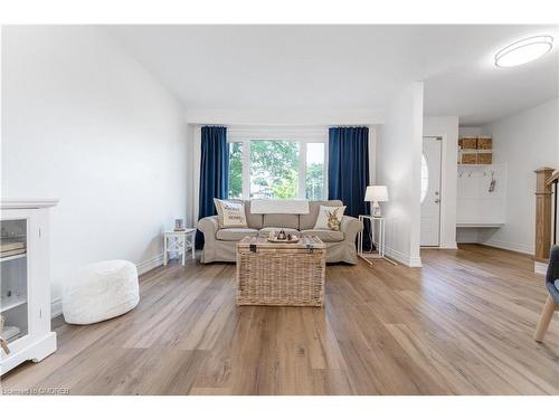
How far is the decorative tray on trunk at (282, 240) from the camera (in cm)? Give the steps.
Edges: (267, 240), (298, 238)
True size ≈ 27.7 cm
Size in the image = √((298 − 267)² + (240 − 238)²) = 31 px
Focal length ≈ 260 px
Depth = focal length × true size ÷ size in the image = 260 × 27.7 ÷ 31 = 232.3 cm
